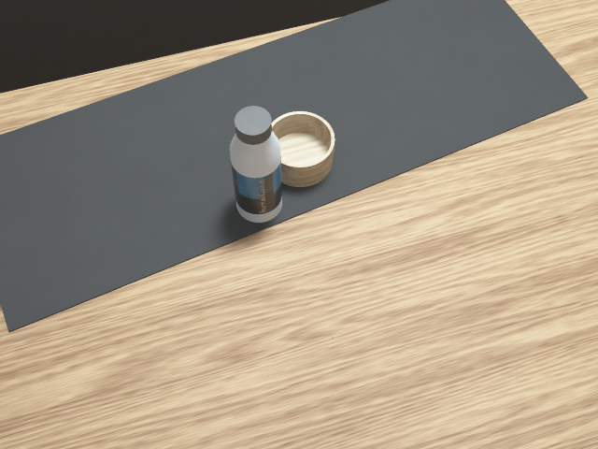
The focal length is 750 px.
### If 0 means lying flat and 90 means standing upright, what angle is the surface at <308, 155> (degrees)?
around 0 deg

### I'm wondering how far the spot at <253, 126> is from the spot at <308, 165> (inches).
around 4 inches

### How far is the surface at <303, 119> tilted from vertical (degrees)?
around 1 deg

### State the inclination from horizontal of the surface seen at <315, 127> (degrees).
around 89 deg

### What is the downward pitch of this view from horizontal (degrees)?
around 60 deg

